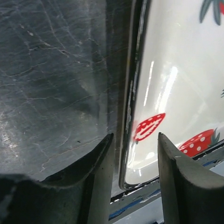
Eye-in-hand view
**How deep is the tray located at (x=135, y=140) relative to the fingertips, in the gripper's pointing direction, in inches?**
0.8 inches.

**Is the tray located at (x=135, y=140) within 2 inches of the gripper's line of approach? Return a boolean.**
True

